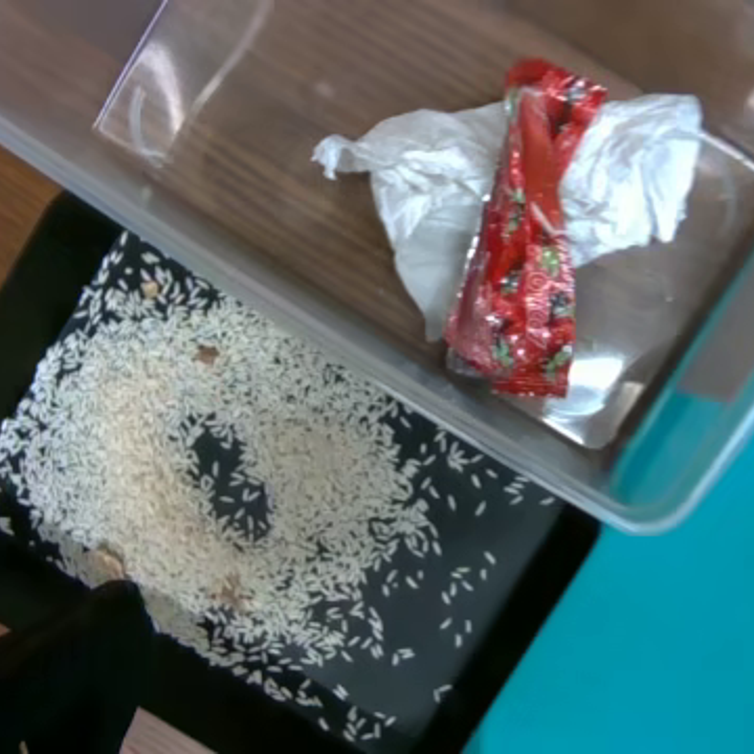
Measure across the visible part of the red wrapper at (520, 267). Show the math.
Actual span ≈ 13.1 cm
Edge pixels: (501, 389), (554, 67)
Span in pixels = √((554 - 501)² + (389 - 67)²) = 326 px
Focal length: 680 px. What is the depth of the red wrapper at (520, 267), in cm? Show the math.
Distance from the camera = focal length × actual span / span in pixels = 680 × 13.1 / 326 = 27.3 cm
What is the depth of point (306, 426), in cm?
32.2
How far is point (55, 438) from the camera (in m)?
0.321
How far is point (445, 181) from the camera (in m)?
0.271
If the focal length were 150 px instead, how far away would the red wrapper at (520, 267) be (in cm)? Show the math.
Distance from the camera = focal length × actual span / span in pixels = 150 × 13.1 / 326 = 6.0 cm
